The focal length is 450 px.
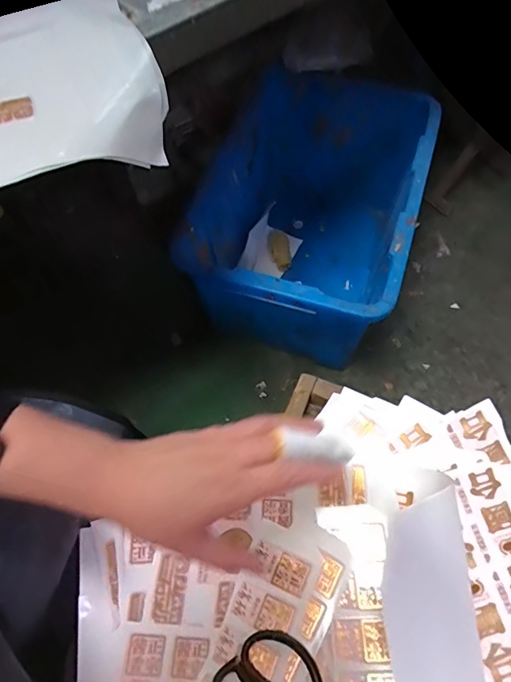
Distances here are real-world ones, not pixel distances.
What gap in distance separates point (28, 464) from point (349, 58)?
163.2cm

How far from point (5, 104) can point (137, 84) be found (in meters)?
0.112

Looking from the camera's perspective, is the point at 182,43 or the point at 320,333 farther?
the point at 320,333

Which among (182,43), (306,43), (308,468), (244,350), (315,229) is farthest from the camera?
(306,43)

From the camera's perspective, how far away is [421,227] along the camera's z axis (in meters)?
1.173

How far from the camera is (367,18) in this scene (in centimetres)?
145.1

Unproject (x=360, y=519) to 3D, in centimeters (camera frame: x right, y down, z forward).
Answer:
(10.6, 18.0, 45.2)

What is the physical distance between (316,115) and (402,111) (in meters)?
0.214

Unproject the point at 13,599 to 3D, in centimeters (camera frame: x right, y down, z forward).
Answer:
(-19.1, 20.4, 35.4)

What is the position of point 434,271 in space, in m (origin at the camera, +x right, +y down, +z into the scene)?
(0.435, -0.168, 1.085)

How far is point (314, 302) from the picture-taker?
720mm

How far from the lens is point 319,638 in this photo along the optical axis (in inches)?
16.27

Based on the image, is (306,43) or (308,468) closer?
(308,468)

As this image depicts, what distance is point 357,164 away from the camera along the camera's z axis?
1105 millimetres

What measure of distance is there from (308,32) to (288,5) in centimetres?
102.5

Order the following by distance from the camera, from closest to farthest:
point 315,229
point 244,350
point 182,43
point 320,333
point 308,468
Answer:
point 308,468 < point 182,43 < point 320,333 < point 244,350 < point 315,229

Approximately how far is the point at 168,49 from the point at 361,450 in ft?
1.507

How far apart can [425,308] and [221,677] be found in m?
0.852

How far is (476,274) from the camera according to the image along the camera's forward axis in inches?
42.84

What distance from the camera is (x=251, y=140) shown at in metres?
0.936

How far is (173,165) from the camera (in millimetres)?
1085

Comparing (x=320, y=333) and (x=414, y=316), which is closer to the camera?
(x=320, y=333)

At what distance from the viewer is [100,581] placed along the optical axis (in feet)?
1.360
